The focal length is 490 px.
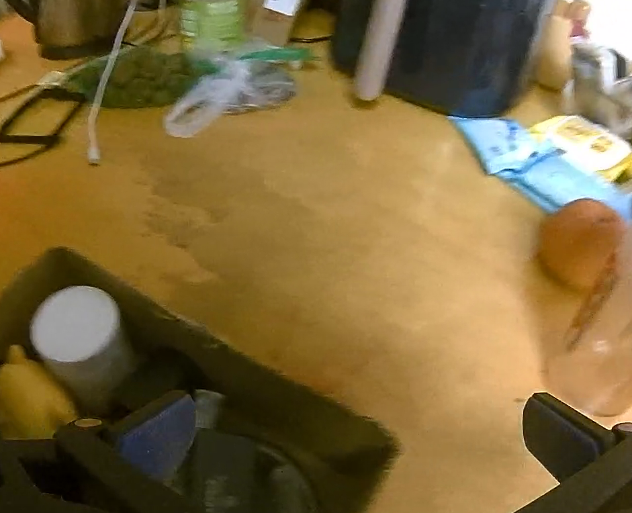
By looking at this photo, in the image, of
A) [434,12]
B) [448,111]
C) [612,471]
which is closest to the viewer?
[612,471]

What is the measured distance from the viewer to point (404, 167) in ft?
1.61

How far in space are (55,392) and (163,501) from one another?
21.6 cm

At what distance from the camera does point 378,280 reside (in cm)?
38.3

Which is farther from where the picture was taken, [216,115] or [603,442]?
[216,115]

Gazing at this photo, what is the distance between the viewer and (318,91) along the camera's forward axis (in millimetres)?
594

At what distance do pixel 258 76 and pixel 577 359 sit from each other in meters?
0.45

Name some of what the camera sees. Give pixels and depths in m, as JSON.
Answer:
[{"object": "onion", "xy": [579, 241], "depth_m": 0.360}, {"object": "dark bin", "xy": [260, 379], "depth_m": 0.246}, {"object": "desk", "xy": [368, 244], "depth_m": 0.411}]

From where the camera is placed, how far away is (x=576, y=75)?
0.53 meters

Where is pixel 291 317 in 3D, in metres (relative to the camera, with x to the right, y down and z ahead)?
(-0.018, 0.042, 0.353)

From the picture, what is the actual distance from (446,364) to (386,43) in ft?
1.10

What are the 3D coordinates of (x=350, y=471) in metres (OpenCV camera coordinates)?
(0.017, 0.118, 0.260)

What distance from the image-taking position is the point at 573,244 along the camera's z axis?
1.194ft

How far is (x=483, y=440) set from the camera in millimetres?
292

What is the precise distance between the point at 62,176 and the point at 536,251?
17.86 inches

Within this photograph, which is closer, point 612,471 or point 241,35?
point 612,471

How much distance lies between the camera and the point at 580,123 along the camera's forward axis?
51.9 centimetres

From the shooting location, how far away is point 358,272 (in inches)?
15.27
